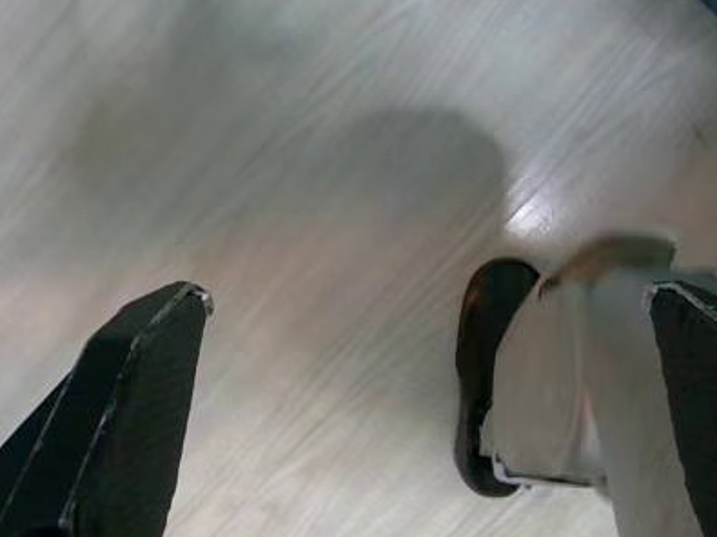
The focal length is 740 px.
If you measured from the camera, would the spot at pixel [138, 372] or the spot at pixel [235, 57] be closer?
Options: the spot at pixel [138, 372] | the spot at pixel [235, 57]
the spot at pixel [138, 372]
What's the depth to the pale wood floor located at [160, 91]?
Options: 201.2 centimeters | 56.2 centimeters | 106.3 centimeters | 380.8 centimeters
56.2 centimeters
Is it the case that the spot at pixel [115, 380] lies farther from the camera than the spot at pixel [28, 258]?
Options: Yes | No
No
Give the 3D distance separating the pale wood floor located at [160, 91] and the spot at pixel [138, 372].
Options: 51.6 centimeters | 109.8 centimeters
51.6 centimeters
